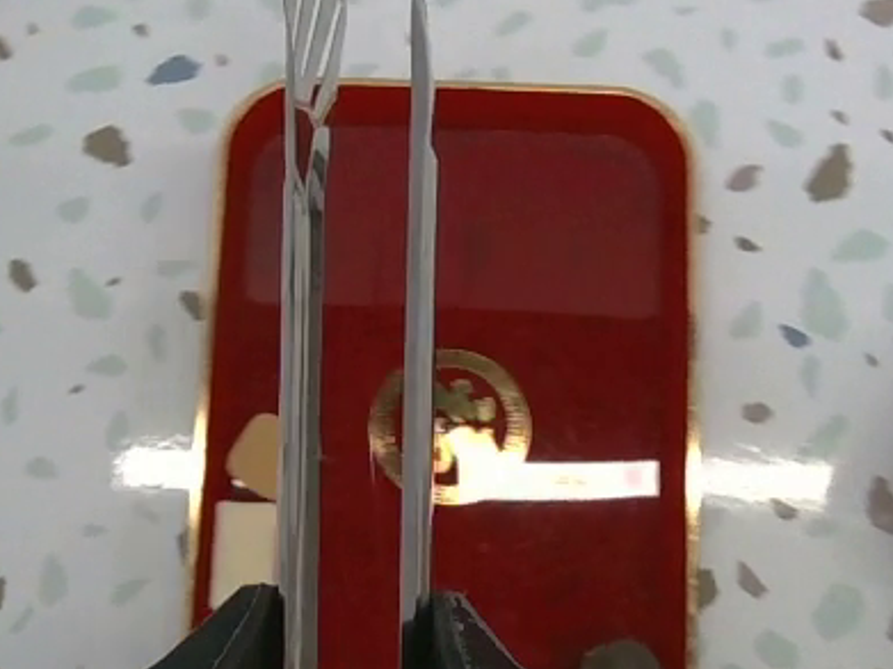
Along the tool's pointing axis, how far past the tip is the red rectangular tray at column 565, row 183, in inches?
8 in
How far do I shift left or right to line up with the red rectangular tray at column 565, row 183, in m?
right 0.07 m
